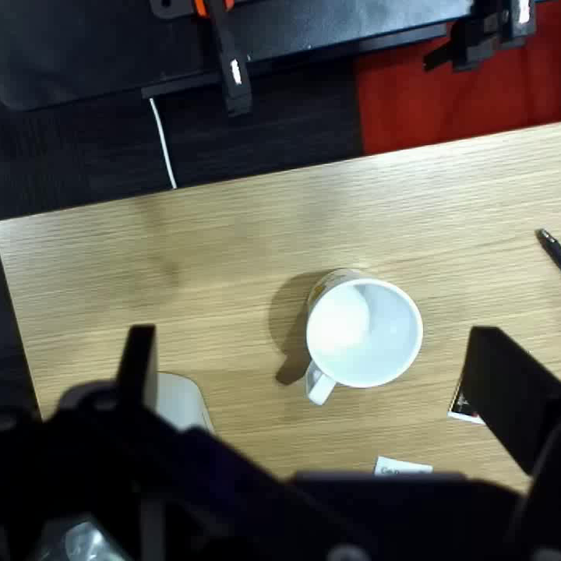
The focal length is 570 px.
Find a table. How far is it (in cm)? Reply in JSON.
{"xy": [205, 226], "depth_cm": 55.3}
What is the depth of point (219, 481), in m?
0.086
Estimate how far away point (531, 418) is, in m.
0.129
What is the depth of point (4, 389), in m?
1.410
